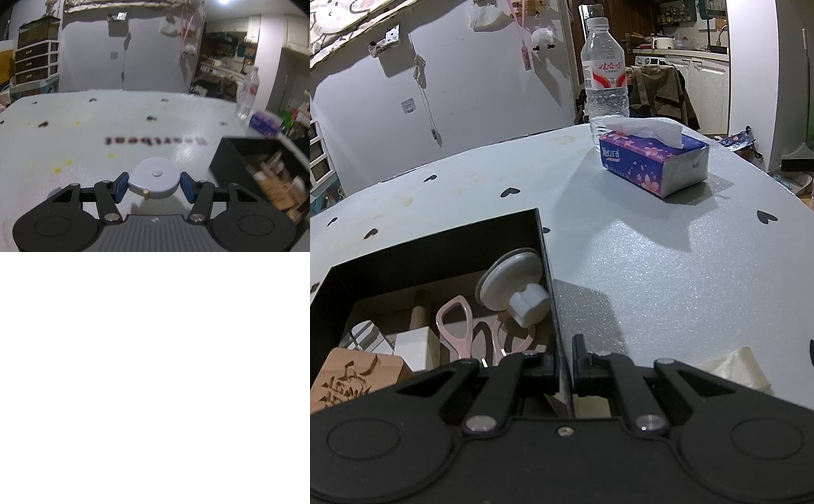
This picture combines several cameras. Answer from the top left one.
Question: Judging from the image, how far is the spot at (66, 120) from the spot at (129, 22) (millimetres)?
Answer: 940 mm.

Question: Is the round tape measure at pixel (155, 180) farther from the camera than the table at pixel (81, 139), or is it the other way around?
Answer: The table.

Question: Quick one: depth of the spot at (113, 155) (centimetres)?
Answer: 24.1 cm.

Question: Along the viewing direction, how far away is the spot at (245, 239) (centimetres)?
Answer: 3.9 cm.

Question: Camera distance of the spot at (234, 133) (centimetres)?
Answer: 37.8 cm.

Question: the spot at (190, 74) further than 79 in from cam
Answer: No.

